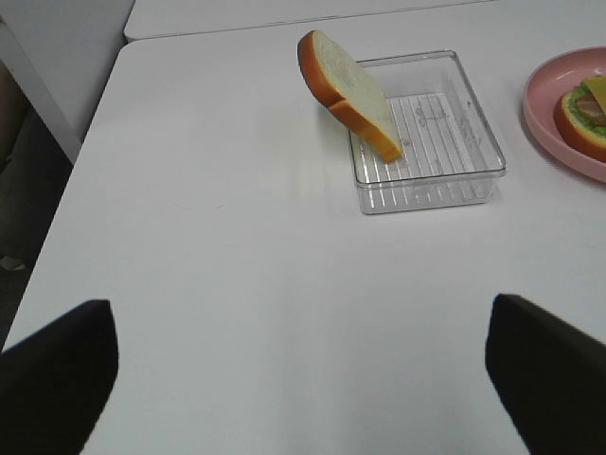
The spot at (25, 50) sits 19 in from the camera.
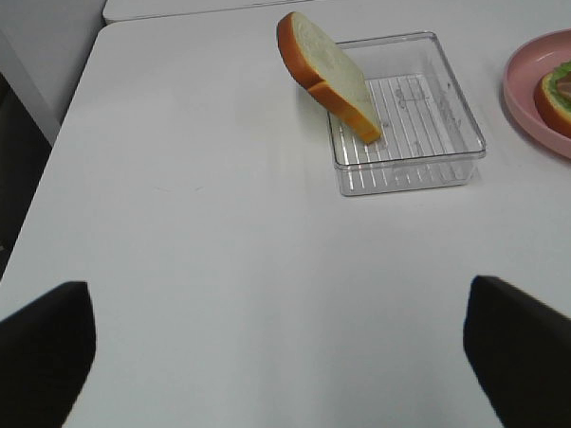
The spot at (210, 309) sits 15 in from the camera.
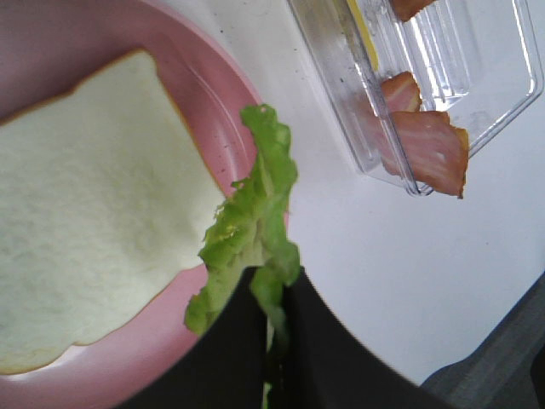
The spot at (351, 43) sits 9 in from the camera.
